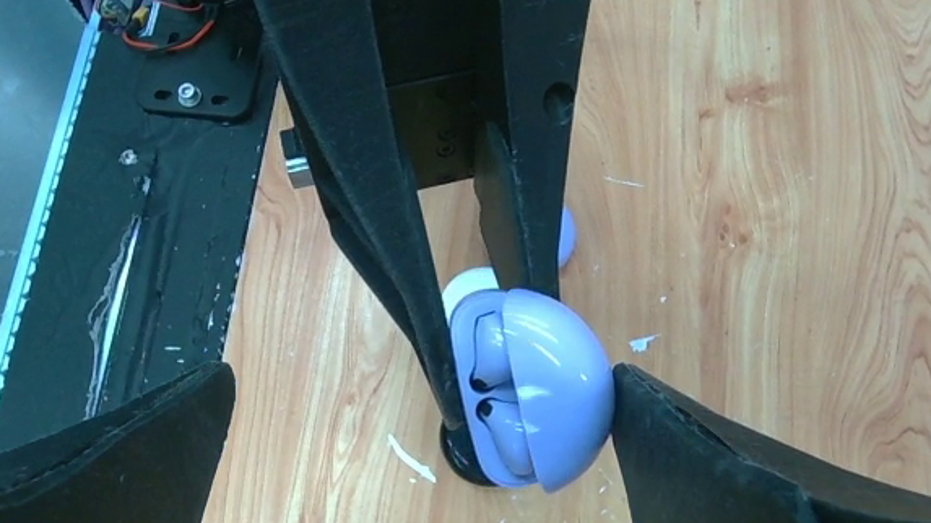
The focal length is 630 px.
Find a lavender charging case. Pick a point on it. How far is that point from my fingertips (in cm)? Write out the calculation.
Where the fingertips would meet: at (417, 381), depth ≈ 14.9 cm
Lavender charging case: at (535, 371), depth ≈ 13.8 cm
Ahead = object depth − fingertip depth = 13.8 − 14.9 = -1.1 cm
Right of the fingertips ≈ 2.6 cm
Down from the fingertips ≈ -0.4 cm
Distance = √(ahead² + right² + down²) = √((-1.1)² + 2.6² + (-0.4)²) = 2.9 cm
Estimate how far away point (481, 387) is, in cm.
15.2
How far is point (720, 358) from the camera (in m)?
0.337
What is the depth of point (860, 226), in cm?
35.2
